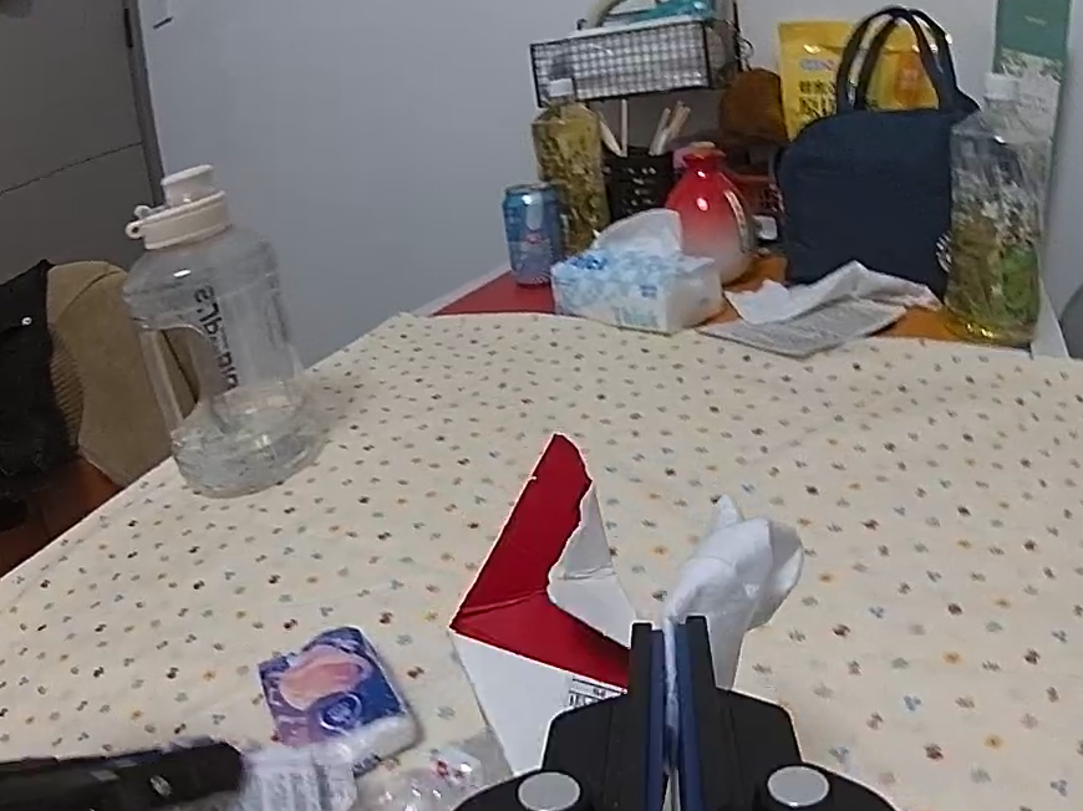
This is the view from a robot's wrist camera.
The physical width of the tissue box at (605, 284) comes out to 7.0 cm.
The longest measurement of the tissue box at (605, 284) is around 15.9 cm.
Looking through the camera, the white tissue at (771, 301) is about 72.9 cm away.
